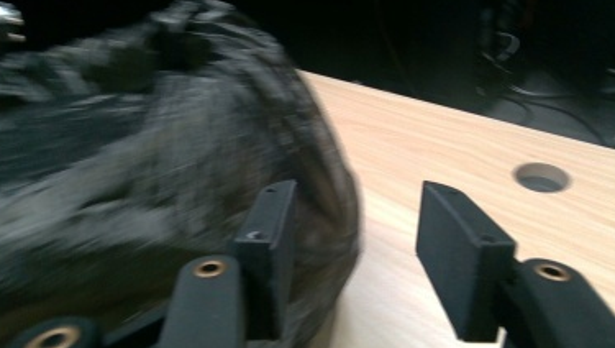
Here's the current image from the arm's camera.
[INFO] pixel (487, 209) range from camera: 0.3m
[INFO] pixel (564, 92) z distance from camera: 1.7m
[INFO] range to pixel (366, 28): 1.6m
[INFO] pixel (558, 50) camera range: 1.7m
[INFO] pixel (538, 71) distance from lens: 1.9m
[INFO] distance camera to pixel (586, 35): 1.4m
